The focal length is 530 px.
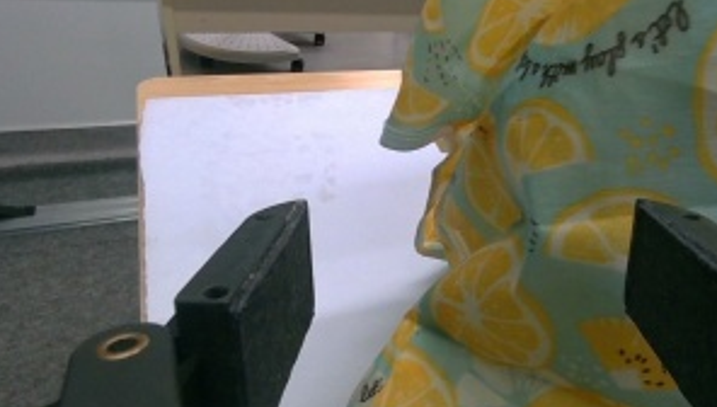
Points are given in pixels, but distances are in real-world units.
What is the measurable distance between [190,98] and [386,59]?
189.6cm

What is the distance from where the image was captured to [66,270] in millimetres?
1180

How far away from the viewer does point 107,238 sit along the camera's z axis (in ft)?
4.167

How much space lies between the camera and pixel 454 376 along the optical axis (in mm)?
164

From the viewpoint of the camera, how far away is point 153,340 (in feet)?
0.225

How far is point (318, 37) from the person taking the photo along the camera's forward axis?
2.413 m

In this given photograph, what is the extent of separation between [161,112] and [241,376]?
17.36 inches

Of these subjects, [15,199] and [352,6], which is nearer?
[15,199]

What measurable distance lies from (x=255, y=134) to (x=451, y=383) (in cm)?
33.2

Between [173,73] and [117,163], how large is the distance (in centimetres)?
29.1

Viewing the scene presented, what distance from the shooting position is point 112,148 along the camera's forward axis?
5.074ft

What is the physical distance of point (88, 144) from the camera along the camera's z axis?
5.006ft

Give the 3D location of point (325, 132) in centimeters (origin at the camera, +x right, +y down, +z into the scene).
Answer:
(-2.7, -6.3, 46.9)

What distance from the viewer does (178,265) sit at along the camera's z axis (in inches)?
12.58

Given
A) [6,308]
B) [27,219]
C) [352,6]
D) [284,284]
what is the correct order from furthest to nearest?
[352,6], [27,219], [6,308], [284,284]

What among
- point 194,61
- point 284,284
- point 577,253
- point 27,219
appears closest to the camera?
point 284,284

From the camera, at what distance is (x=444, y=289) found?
6.43 inches

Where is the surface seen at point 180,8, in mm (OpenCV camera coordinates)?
(-461, -511, 1436)

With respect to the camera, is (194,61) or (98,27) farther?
(194,61)

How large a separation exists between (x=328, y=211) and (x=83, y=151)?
1.372 metres

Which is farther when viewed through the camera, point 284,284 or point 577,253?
point 577,253

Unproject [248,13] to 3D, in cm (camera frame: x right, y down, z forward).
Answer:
(-29.7, -52.3, 148.7)

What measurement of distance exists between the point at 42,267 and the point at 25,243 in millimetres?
100
